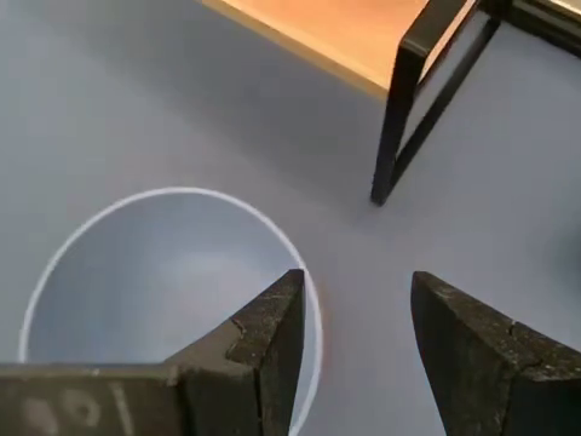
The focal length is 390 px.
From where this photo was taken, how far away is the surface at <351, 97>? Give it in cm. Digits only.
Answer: 34.4
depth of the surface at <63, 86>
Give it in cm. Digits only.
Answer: 39.8
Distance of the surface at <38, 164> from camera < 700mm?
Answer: yes
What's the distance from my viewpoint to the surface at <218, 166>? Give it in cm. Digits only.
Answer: 34.4
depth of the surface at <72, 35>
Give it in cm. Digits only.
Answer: 41.7
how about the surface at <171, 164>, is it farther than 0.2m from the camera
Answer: yes
